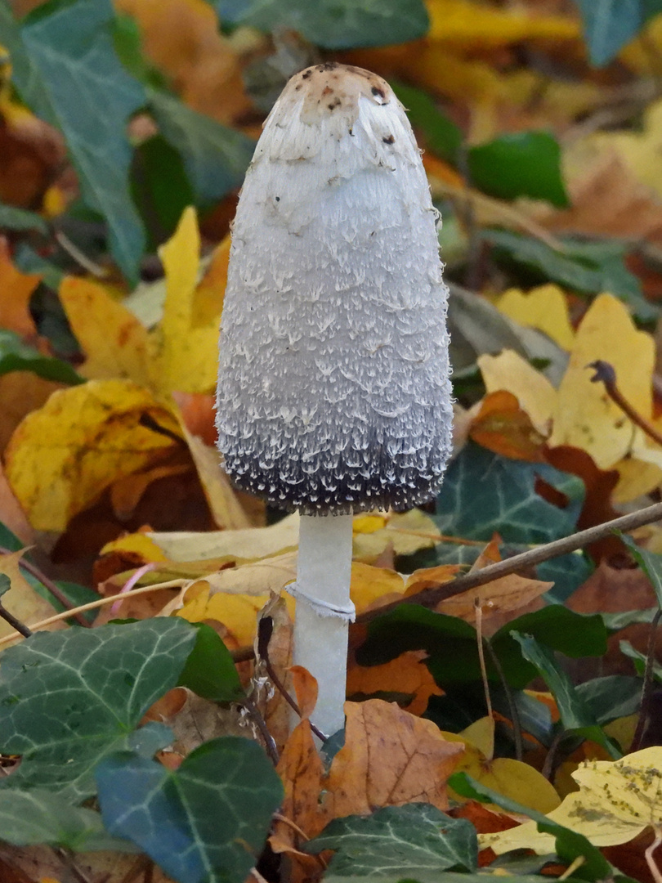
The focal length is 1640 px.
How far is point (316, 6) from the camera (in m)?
0.590
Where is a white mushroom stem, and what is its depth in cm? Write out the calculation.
Pixel: (324, 611)
Endpoints: (322, 517), (328, 734)
Apparent size = sqrt((328 - 322)^2 + (734 - 517)^2) = 217 px
Actual size ≈ 5.0 cm
Depth = focal length * actual size / apparent size = 1640 * 5.0 / 217 = 37.8 cm
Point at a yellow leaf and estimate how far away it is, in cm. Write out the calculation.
Pixel: (186, 316)
Endpoints: (185, 210), (188, 390)
Apparent size = sqrt((188 - 185)^2 + (390 - 210)^2) = 180 px
Actual size ≈ 5.5 cm
Depth = focal length * actual size / apparent size = 1640 * 5.5 / 180 = 50.1 cm
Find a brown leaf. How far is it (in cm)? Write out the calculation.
Pixel: (387, 761)
Endpoints: (328, 777), (460, 743)
Apparent size = sqrt((460 - 328)^2 + (777 - 743)^2) = 136 px
Actual size ≈ 3.0 cm
Depth = focal length * actual size / apparent size = 1640 * 3.0 / 136 = 36.2 cm
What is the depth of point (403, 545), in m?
0.442
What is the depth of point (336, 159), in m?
0.342
